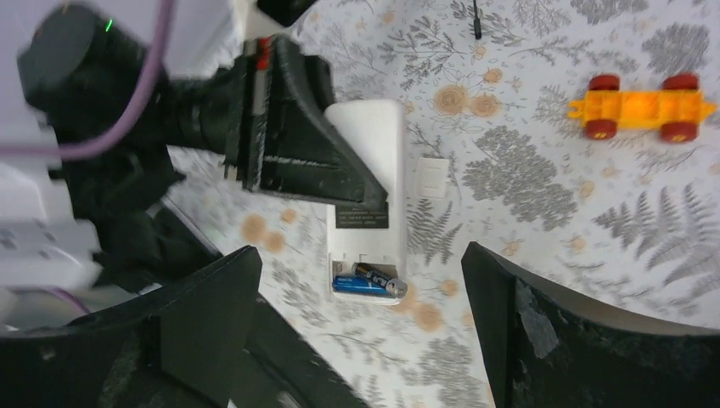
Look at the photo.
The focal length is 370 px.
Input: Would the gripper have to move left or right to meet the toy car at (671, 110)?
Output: right
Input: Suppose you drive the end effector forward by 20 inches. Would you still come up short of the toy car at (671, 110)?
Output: Nope.
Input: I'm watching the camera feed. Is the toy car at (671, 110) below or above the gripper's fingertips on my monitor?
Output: Above.
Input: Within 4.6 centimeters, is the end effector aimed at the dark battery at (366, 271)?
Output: Nope.
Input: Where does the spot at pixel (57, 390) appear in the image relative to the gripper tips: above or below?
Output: Below.
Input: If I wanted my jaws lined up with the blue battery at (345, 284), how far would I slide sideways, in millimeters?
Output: 11 to the left
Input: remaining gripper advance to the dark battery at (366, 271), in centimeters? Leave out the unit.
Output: 4.0
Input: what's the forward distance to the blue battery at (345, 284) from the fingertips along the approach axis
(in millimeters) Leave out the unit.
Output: 37
